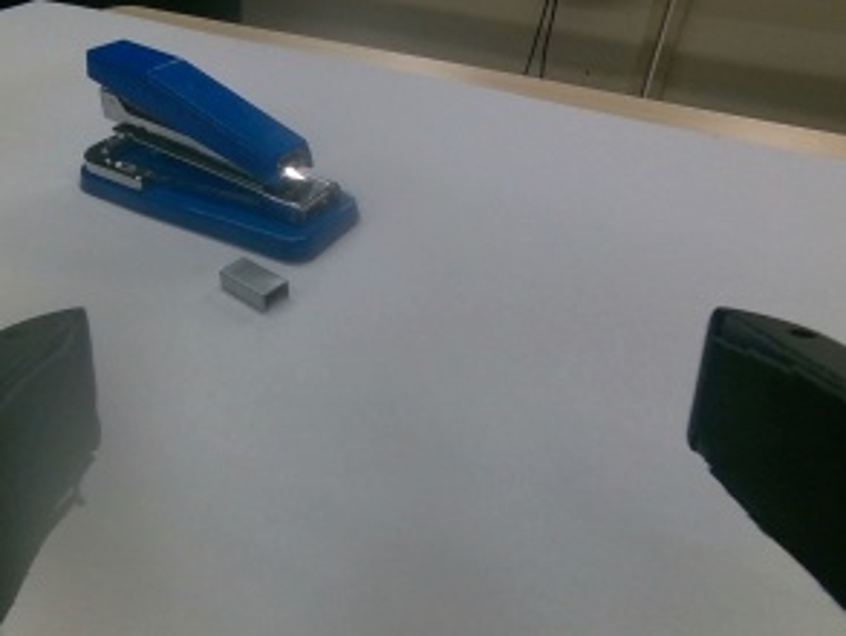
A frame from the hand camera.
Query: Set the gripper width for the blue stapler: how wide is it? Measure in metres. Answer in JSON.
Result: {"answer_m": 0.058}
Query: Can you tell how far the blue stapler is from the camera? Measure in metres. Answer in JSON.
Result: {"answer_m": 0.270}
